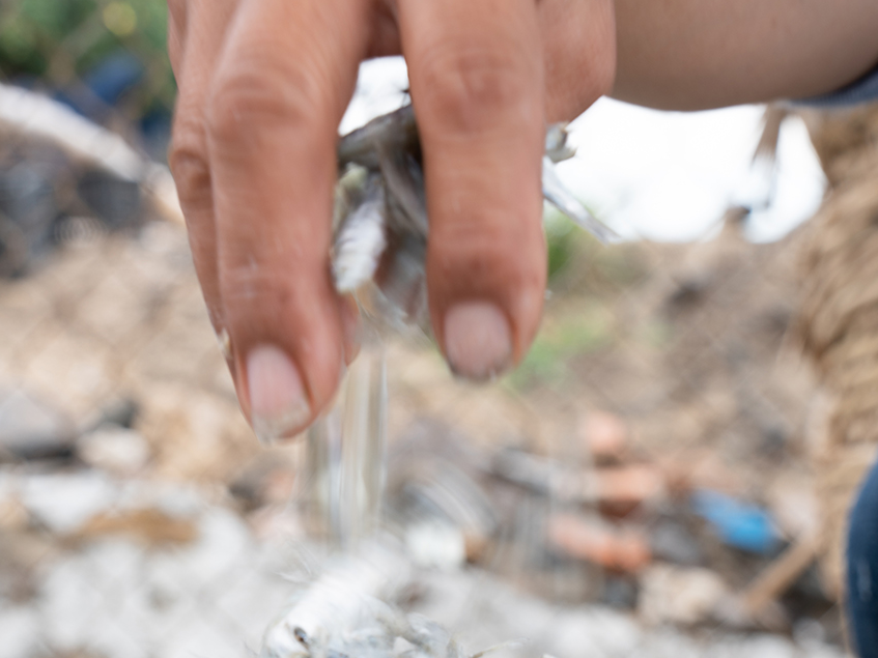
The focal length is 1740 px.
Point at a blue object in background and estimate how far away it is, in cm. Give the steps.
Position in the image: (737, 521)
Edge pixels: (691, 494), (779, 546)
Size in the image = √((779 − 691)² + (546 − 494)²) = 102 px
Actual size ≈ 16.0 cm
Depth = focal length × actual size ÷ size in the image = 1740 × 16.0 ÷ 102 = 272.9 cm
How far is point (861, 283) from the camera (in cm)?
163.9
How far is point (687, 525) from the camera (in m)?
2.790
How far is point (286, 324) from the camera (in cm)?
88.6
